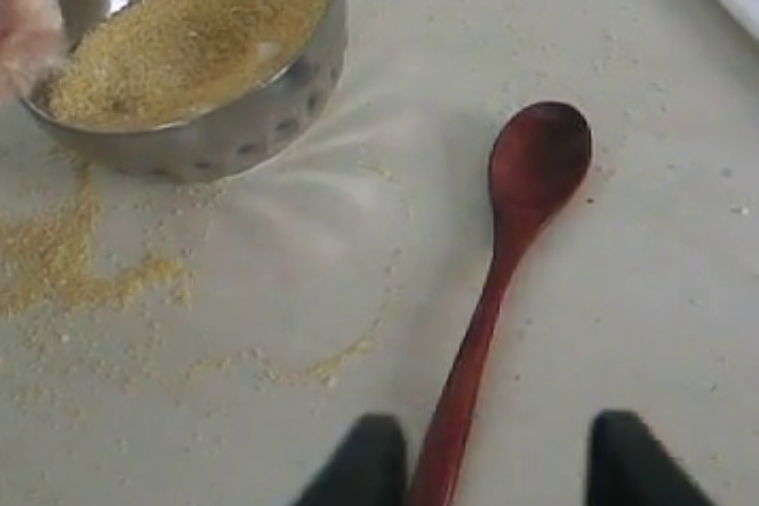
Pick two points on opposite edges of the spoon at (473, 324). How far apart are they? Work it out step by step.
True size ≈ 15.6 cm
Edge pixels: (413, 475), (562, 104)
Size in the image = √((562 − 413)² + (475 − 104)²) = 400 px
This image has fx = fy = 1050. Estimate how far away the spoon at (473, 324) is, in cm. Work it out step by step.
Depth = focal length × true size / size in the image = 1050 × 15.6 / 400 = 41.0 cm
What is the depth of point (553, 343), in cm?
37.7
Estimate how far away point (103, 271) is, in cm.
43.6
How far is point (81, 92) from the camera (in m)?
0.436
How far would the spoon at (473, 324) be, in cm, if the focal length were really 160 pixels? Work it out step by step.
Depth = focal length × true size / size in the image = 160 × 15.6 / 400 = 6.2 cm
